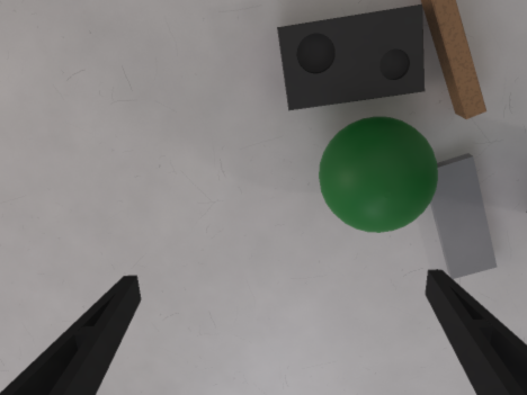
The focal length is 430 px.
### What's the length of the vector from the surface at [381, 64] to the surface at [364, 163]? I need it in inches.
approx. 2.5 inches

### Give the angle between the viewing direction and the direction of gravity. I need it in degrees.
approx. 21 degrees

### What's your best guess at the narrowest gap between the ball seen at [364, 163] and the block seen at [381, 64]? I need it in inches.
approx. 0.4 inches

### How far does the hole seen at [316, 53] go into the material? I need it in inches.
approx. 0.3 inches

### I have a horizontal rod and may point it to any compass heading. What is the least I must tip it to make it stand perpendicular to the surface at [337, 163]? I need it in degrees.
approx. 33 degrees

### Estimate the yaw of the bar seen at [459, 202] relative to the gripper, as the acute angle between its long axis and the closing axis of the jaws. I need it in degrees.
approx. 71 degrees

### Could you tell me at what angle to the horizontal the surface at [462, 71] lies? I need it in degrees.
approx. 0 degrees

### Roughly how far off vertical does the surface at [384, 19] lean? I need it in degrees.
approx. 90 degrees

